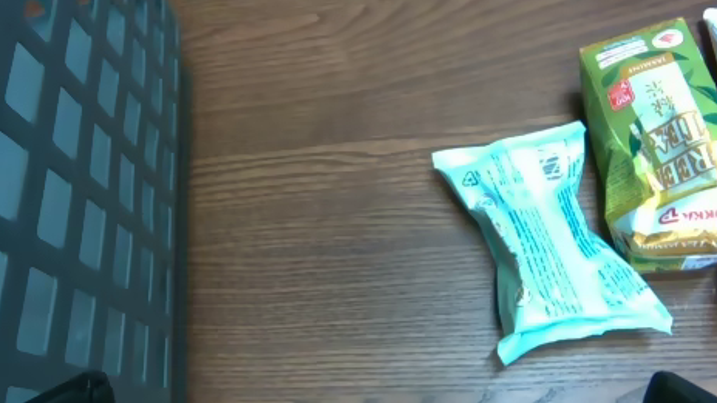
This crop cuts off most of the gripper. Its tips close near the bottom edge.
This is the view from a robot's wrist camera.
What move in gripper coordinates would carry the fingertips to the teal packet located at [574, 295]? Right 9.8 centimeters, down 6.4 centimeters, forward 12.8 centimeters
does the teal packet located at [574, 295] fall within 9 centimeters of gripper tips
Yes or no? No
